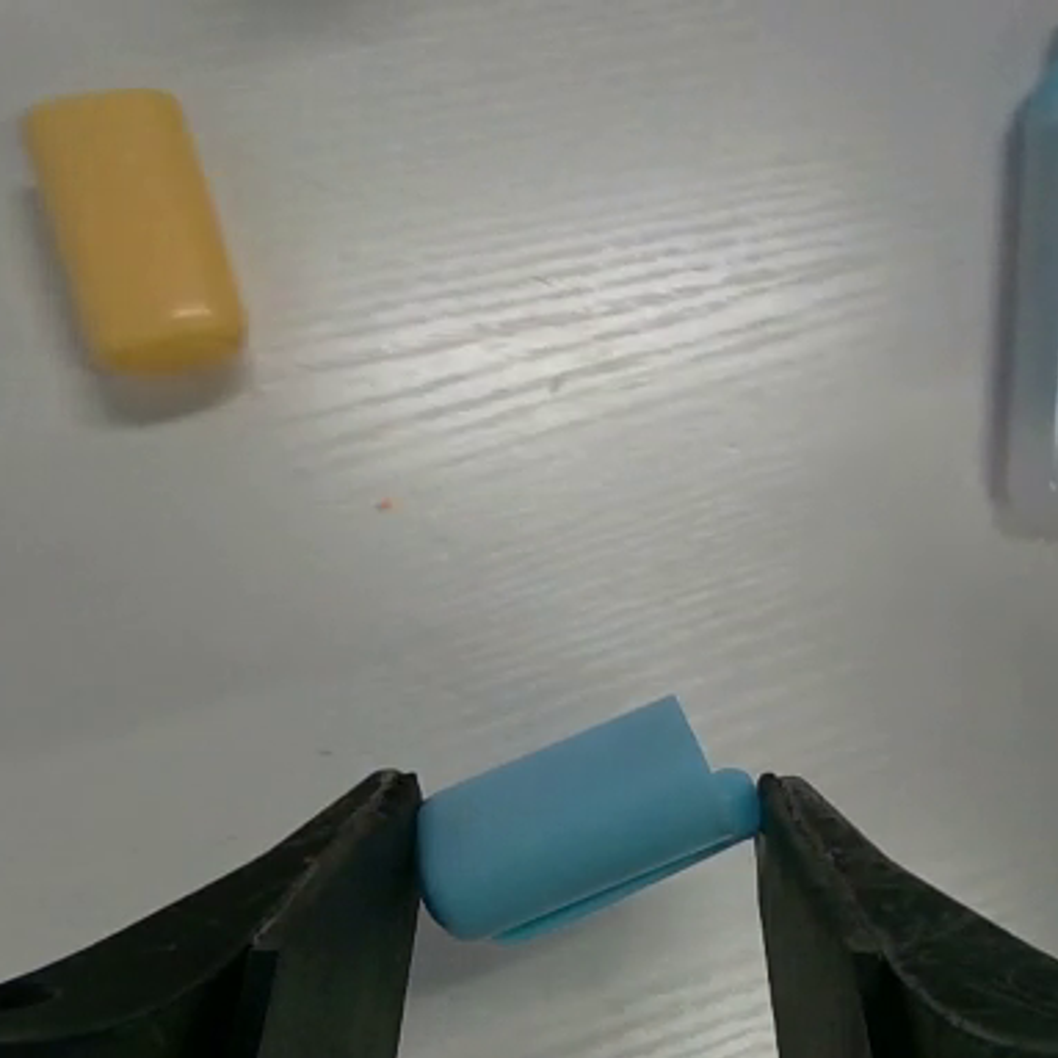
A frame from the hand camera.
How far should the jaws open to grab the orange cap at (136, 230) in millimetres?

23 millimetres

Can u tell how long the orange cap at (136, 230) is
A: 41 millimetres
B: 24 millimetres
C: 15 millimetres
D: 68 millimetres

A

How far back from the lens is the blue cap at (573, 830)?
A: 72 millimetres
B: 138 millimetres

B

